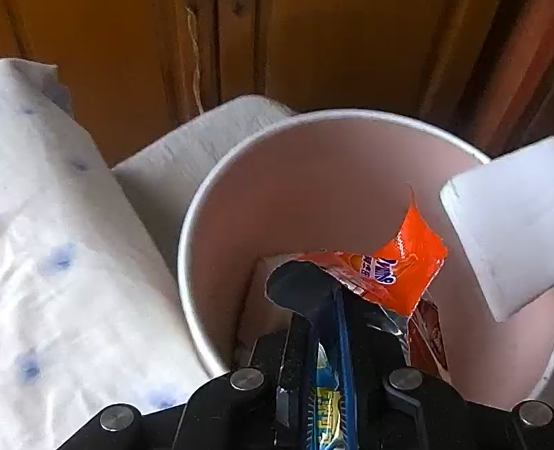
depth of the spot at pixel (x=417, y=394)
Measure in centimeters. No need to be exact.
Around 7cm.
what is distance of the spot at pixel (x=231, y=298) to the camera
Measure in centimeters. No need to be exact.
29cm or so.
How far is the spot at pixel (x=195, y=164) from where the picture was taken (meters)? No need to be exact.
It's 0.54m away.
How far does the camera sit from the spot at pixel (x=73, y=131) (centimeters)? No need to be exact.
That's 29cm.
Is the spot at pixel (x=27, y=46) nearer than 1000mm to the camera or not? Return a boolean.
True
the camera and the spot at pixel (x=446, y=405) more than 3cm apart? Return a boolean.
True
